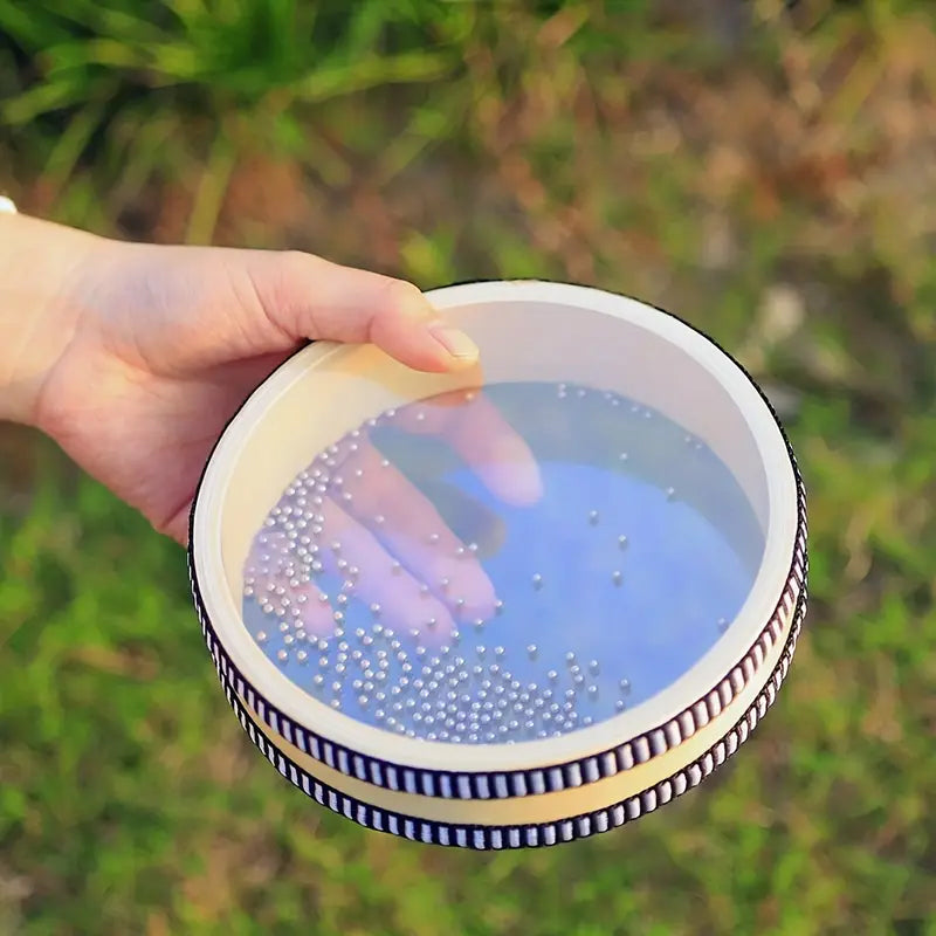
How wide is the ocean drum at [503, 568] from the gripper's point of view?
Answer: 0.180 m
